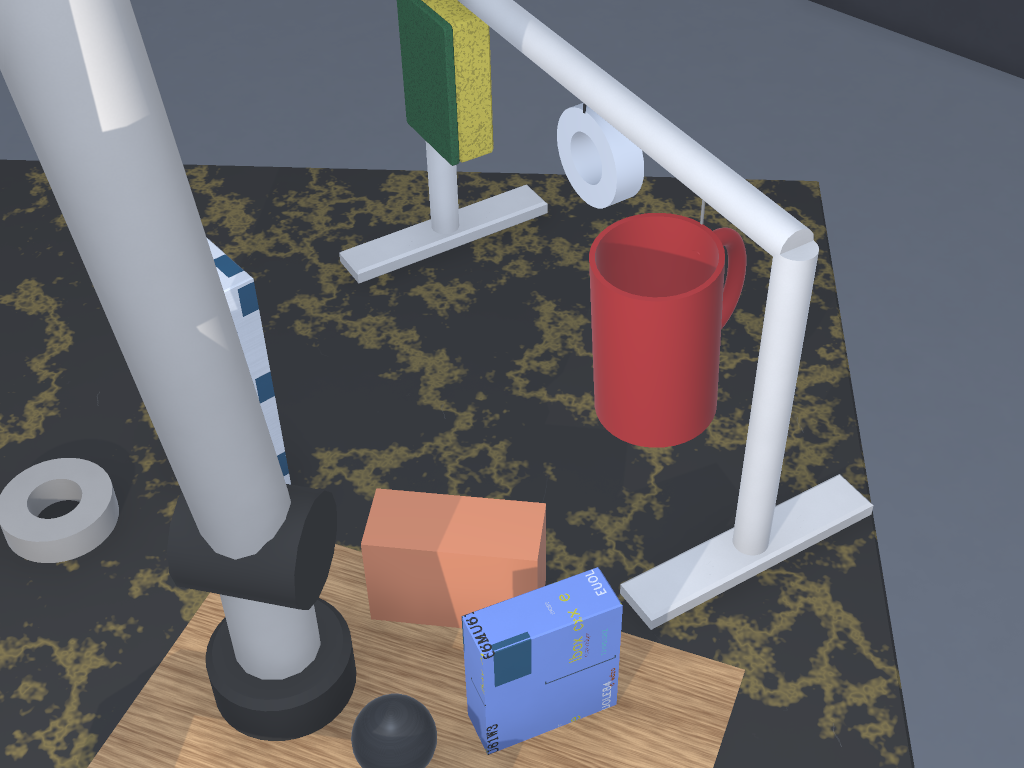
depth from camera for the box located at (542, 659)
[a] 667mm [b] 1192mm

a

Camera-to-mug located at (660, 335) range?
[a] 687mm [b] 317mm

a

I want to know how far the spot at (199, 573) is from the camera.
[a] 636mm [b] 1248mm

a

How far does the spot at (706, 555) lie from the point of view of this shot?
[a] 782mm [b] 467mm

a

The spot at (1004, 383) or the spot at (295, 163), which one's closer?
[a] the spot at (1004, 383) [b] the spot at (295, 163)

a

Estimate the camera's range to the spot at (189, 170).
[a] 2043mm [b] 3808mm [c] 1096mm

c

